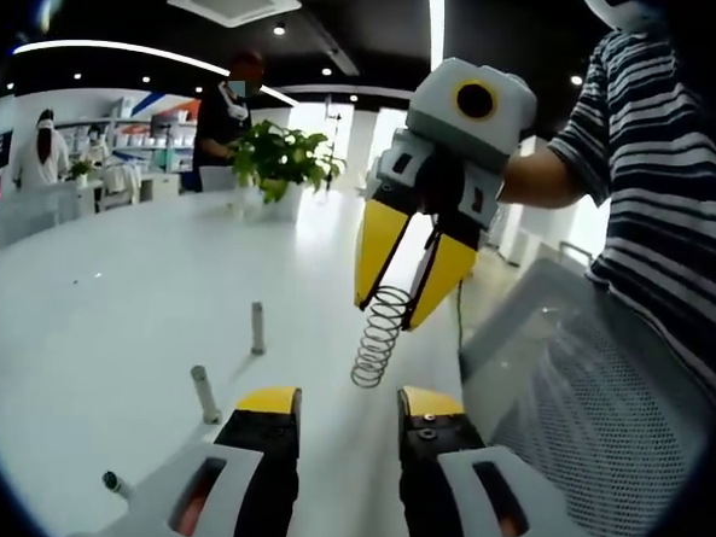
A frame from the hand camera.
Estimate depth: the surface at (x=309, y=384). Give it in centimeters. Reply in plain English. 22.1 centimetres or so.
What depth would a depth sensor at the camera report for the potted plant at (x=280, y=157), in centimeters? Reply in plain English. Estimated at 72.8 centimetres.
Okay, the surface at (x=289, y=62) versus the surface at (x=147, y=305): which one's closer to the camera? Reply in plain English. The surface at (x=147, y=305) is nearer.
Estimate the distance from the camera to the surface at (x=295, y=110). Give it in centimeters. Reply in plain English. Somewhere near 485.5 centimetres.
